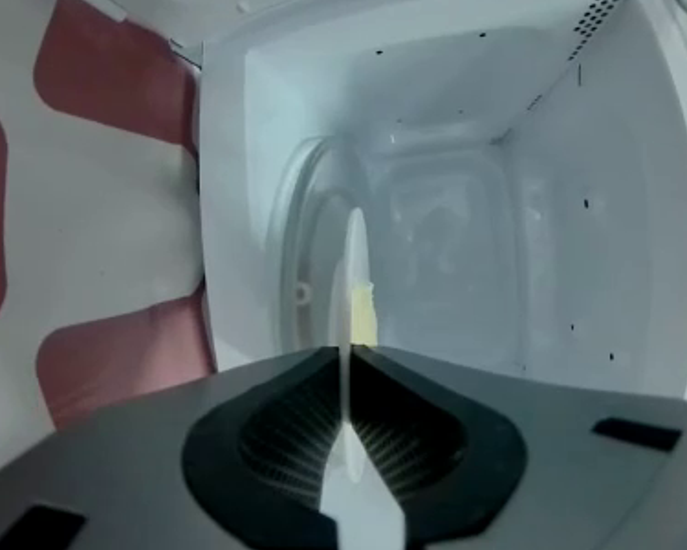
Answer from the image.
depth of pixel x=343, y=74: 137 mm
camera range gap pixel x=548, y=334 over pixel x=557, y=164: 67 mm
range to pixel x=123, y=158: 89 mm
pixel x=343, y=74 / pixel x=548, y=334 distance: 300 mm
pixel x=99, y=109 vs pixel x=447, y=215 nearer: Pixel x=99, y=109
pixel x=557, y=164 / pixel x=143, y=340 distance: 298 mm
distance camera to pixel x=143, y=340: 105 mm
